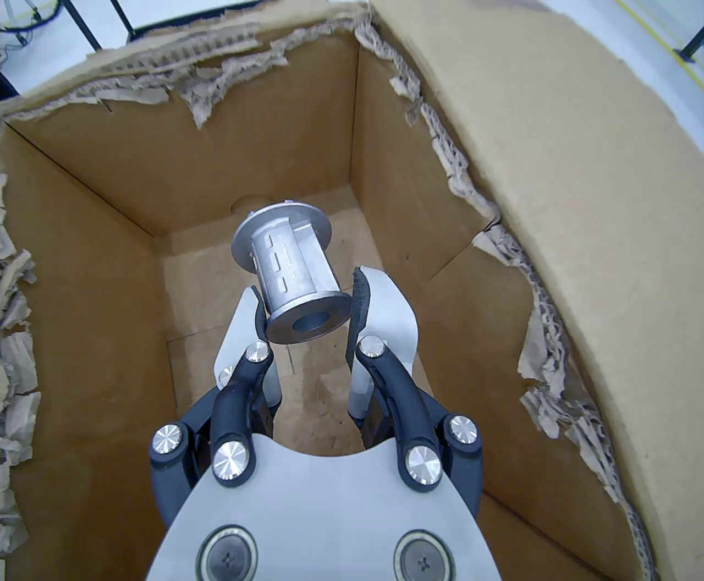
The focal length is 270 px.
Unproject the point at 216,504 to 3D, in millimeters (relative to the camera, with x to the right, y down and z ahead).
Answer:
(-30, 54, 63)

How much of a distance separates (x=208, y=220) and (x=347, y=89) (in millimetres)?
184

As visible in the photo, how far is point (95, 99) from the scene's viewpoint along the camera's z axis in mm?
143

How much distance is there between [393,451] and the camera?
0.229 feet

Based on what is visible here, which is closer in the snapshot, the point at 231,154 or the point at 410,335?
the point at 410,335

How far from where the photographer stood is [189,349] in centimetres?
24.2

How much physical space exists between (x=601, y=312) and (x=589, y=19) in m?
2.674

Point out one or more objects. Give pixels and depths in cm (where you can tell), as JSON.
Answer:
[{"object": "spool", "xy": [289, 265]}, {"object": "box", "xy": [247, 137], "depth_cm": 19.6}]

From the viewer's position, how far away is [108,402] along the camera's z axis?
167 mm

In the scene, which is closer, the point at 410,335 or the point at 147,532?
the point at 410,335

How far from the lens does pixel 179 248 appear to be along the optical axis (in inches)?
10.63

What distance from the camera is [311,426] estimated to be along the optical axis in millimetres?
221

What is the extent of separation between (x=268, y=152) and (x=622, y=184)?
0.724ft

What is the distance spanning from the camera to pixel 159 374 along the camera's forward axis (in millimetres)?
224

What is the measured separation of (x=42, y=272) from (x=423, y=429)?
215mm

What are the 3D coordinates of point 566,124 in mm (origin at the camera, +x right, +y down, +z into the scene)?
(100, -70, 107)

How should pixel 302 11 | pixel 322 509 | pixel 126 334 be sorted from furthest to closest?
pixel 126 334, pixel 302 11, pixel 322 509

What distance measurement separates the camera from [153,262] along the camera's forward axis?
10.23 inches
